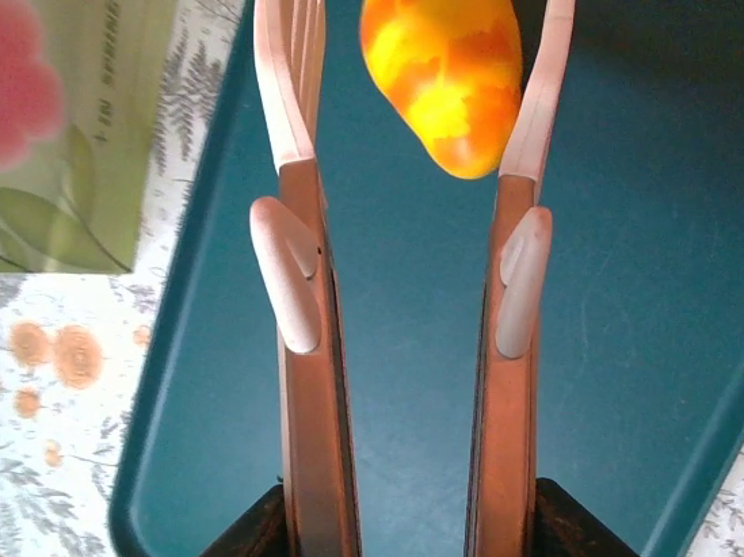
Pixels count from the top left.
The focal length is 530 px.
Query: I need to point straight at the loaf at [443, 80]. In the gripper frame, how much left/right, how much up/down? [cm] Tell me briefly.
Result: Shift 1.3 centimetres right and 6.7 centimetres up.
